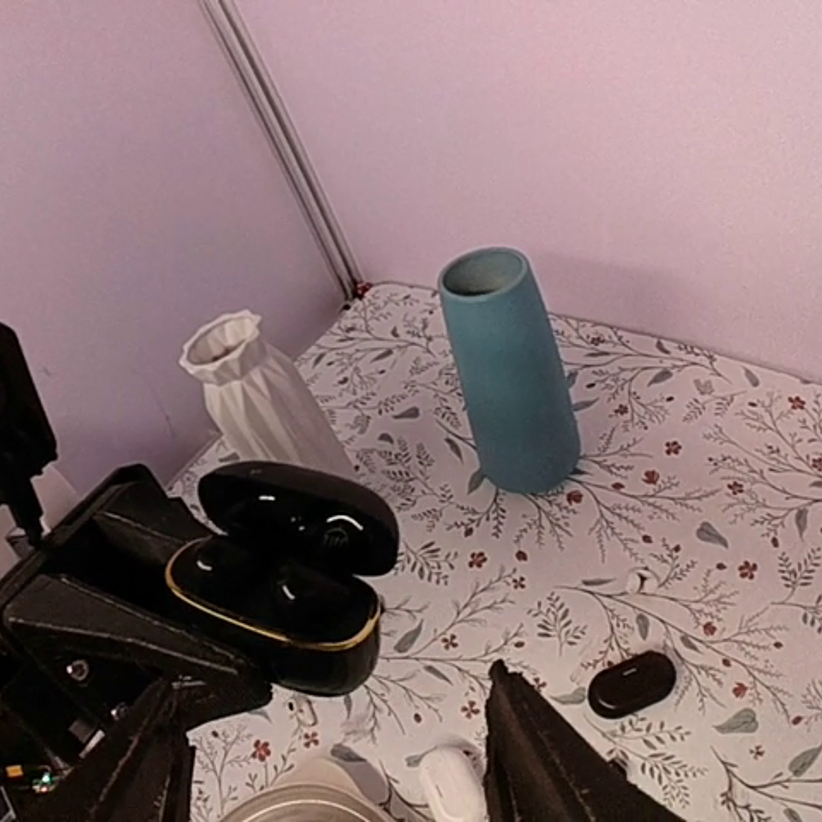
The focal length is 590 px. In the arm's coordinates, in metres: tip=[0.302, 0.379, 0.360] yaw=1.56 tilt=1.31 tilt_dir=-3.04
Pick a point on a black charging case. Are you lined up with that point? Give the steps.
Black charging case: at (286, 596)
Where the gripper would land, going straight down: below the picture
Error right in the picture ~ -0.011 m
Error up in the picture ~ 0.027 m
Picture right, in the arm's axes = (cos(yaw), sin(yaw)) = (cos(1.56), sin(1.56)) = (0.011, 1.000)
Picture up, in the arm's axes = (-sin(yaw), cos(yaw)) = (-1.000, 0.011)
Move = error right * picture right + error up * picture up = -0.011 * (0.011, 1.000) + 0.027 * (-1.000, 0.011) = (-0.027, -0.011) m
Target = tip + move = (0.302, 0.379) + (-0.027, -0.011) = (0.275, 0.368) m
Distance to move = sqrt((-0.027)**2 + (-0.011)**2) = 0.029 m
Lined up (within 0.02 m)? 0.029 >= 0.02, so no
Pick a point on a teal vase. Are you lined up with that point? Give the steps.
Teal vase: at (511, 369)
Where the gripper would land, going straight down: below the picture
Error right in the picture ~ 0.068 m
Error up in the picture ~ 0.300 m
Picture right, in the arm's axes = (cos(yaw), sin(yaw)) = (cos(1.56), sin(1.56)) = (0.011, 1.000)
Picture up, in the arm's axes = (-sin(yaw), cos(yaw)) = (-1.000, 0.011)
Move = error right * picture right + error up * picture up = 0.068 * (0.011, 1.000) + 0.300 * (-1.000, 0.011) = (-0.299, 0.071) m
Target = tip + move = (0.302, 0.379) + (-0.299, 0.071) = (0.003, 0.450) m
Distance to move = sqrt((-0.299)**2 + 0.071**2) = 0.307 m
Lined up (within 0.02 m)? 0.307 >= 0.02, so no
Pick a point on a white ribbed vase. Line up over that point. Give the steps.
White ribbed vase: at (257, 394)
Where the gripper would land, going straight down: below the picture
Error right in the picture ~ -0.115 m
Error up in the picture ~ 0.298 m
Picture right, in the arm's axes = (cos(yaw), sin(yaw)) = (cos(1.56), sin(1.56)) = (0.011, 1.000)
Picture up, in the arm's axes = (-sin(yaw), cos(yaw)) = (-1.000, 0.011)
Move = error right * picture right + error up * picture up = -0.115 * (0.011, 1.000) + 0.298 * (-1.000, 0.011) = (-0.299, -0.112) m
Target = tip + move = (0.302, 0.379) + (-0.299, -0.112) = (0.003, 0.267) m
Distance to move = sqrt((-0.299)**2 + (-0.112)**2) = 0.319 m
Lined up to begin with (within 0.02 m)? 0.319 >= 0.02, so no
